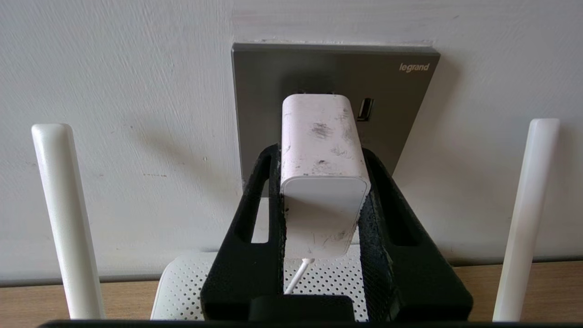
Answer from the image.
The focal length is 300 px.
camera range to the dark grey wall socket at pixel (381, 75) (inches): 5.0
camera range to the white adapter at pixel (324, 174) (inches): 3.7
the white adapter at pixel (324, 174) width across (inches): 1.1
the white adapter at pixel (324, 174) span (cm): 6.6
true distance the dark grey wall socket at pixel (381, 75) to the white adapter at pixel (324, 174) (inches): 2.4
